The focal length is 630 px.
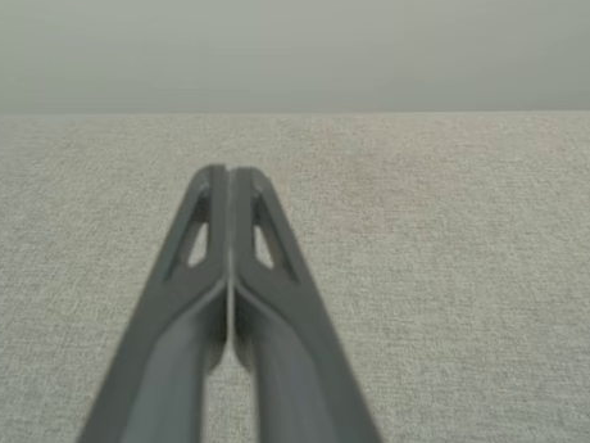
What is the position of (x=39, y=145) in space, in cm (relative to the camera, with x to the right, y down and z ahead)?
(-17.0, -4.9, 40.2)

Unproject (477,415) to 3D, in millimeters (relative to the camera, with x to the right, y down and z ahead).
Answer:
(64, 68, 250)

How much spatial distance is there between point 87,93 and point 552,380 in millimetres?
557

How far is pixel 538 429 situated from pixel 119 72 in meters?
0.537

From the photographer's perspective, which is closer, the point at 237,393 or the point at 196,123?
the point at 237,393

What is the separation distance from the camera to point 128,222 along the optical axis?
328 mm

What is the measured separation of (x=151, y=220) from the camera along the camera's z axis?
33.1 centimetres

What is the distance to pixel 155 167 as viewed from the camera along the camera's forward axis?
1.229 feet

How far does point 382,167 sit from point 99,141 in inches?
7.23

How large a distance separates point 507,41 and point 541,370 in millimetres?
406

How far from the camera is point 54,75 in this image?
25.98 inches

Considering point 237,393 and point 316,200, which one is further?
point 316,200

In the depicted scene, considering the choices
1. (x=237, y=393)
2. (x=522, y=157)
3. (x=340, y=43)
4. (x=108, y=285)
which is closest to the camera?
(x=237, y=393)

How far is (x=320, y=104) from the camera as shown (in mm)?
648

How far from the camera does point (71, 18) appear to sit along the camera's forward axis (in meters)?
0.617

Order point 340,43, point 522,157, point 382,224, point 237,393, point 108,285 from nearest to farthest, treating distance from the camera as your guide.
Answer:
1. point 237,393
2. point 108,285
3. point 382,224
4. point 522,157
5. point 340,43

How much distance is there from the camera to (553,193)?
1.196 feet

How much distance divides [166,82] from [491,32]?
0.323 metres

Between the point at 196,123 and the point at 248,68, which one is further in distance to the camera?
the point at 248,68

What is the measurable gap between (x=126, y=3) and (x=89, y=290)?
40.9 centimetres

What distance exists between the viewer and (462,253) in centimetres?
31.9

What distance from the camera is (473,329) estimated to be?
28.2 cm

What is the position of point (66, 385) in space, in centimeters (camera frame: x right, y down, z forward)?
(-8.9, 6.4, 24.7)
